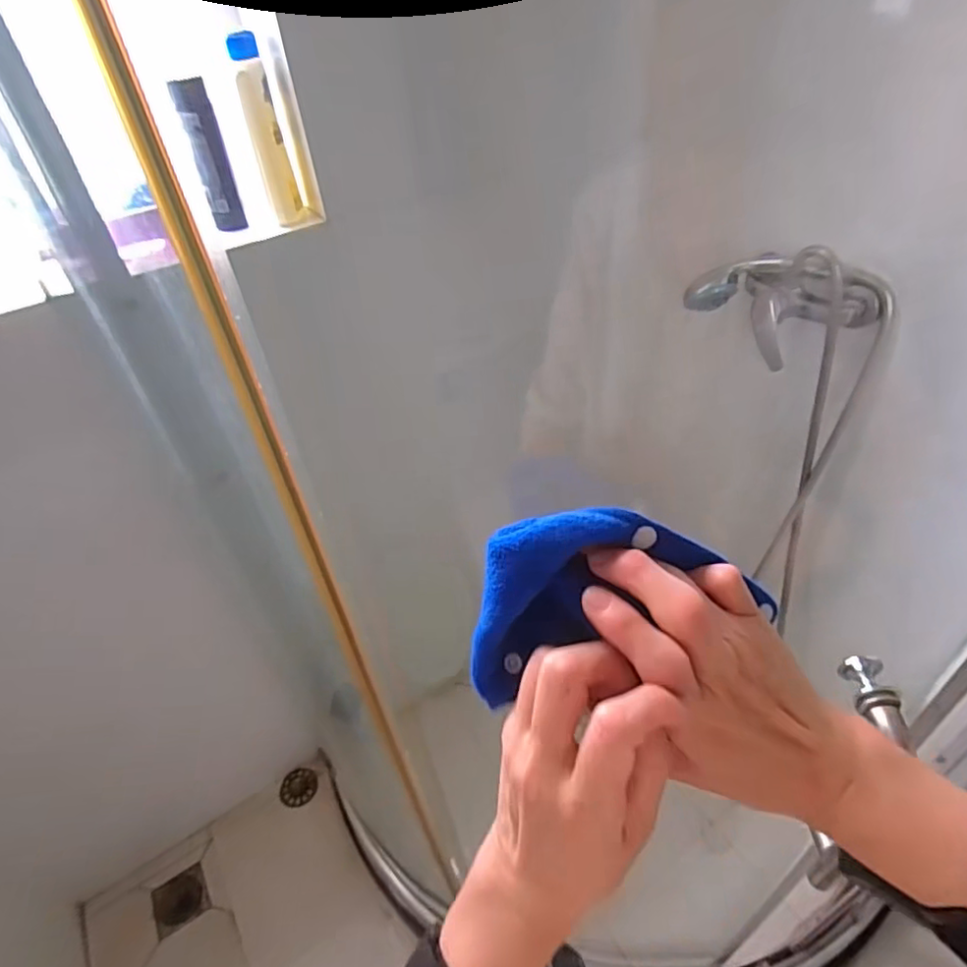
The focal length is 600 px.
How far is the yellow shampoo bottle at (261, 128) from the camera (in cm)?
74.9
